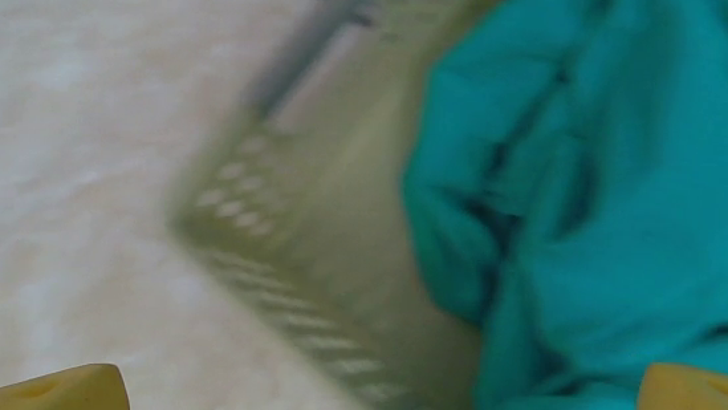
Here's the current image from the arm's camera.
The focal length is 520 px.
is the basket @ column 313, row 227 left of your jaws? Yep.
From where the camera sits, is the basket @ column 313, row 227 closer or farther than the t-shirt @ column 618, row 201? farther
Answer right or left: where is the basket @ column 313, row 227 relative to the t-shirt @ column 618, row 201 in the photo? left
